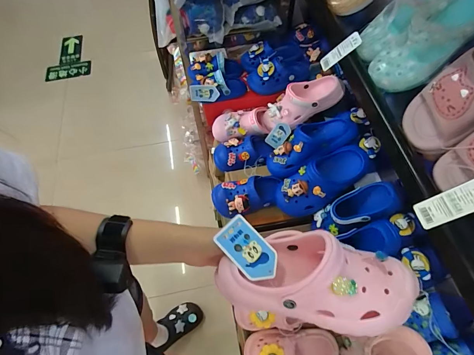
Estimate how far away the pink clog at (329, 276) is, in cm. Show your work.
Edges: (214, 276), (419, 286)
True size: about 23.5 cm
Apparent size = sqrt((419 - 214)^2 + (286 - 276)^2) = 205 px
Focal length: about 300 px
Distance = focal length * true size / apparent size = 300 * 23.5 / 205 = 34.4 cm
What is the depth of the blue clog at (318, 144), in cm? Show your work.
Edges: (266, 160), (354, 113)
True size: about 24.9 cm
Apparent size = sqrt((354 - 266)^2 + (160 - 113)^2) = 100 px
Distance = focal length * true size / apparent size = 300 * 24.9 / 100 = 74.7 cm
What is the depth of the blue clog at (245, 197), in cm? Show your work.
Edges: (211, 197), (280, 183)
True size: about 17.4 cm
Apparent size = sqrt((280 - 211)^2 + (197 - 183)^2) = 70 px
Distance = focal length * true size / apparent size = 300 * 17.4 / 70 = 74.6 cm
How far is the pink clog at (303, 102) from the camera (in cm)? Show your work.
Edges: (262, 123), (339, 79)
True size: about 23.6 cm
Apparent size = sqrt((339 - 262)^2 + (123 - 79)^2) = 89 px
Distance = focal length * true size / apparent size = 300 * 23.6 / 89 = 79.6 cm
